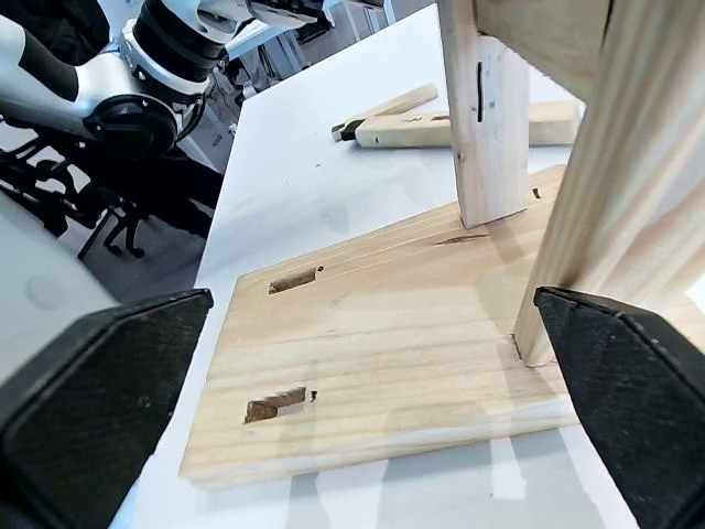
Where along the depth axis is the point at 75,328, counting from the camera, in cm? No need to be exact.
6

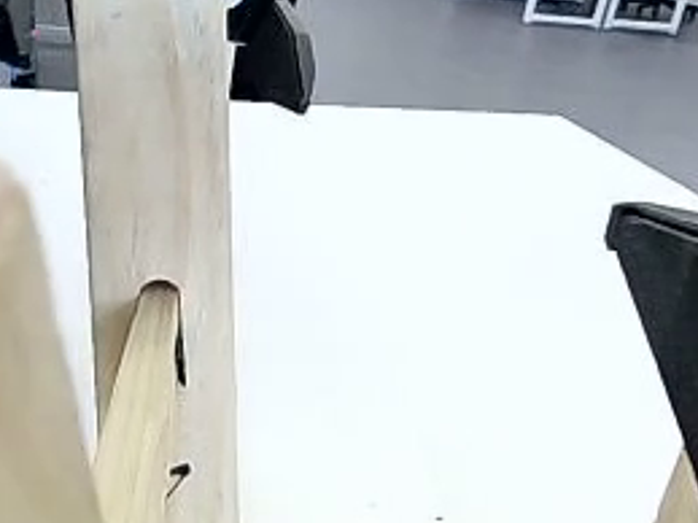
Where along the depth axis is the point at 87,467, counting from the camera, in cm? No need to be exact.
6

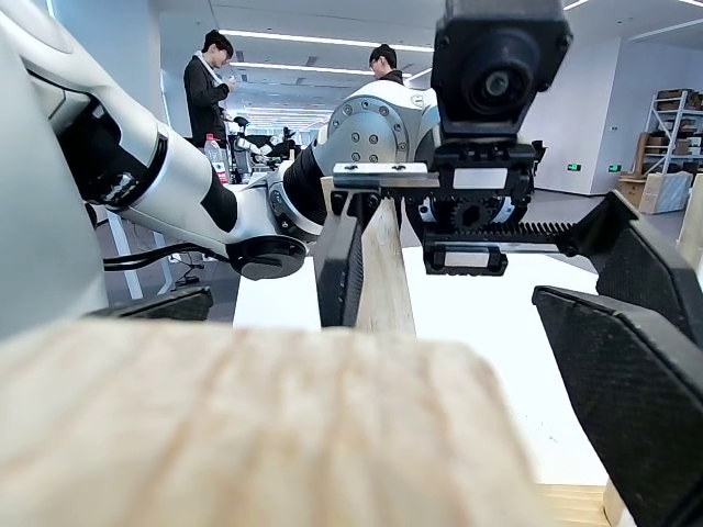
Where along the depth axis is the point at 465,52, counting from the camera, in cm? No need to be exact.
11

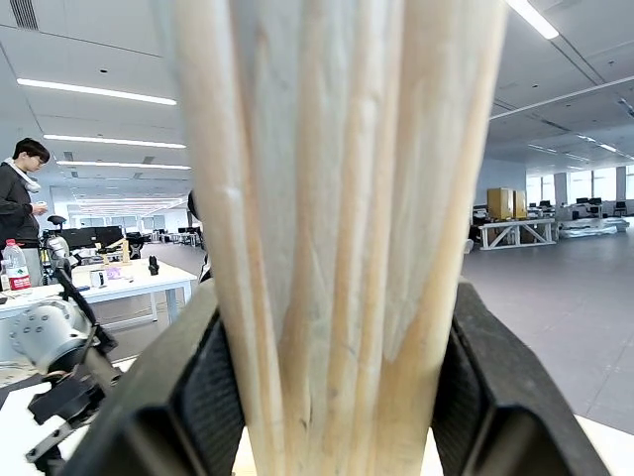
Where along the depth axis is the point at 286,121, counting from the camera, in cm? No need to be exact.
5

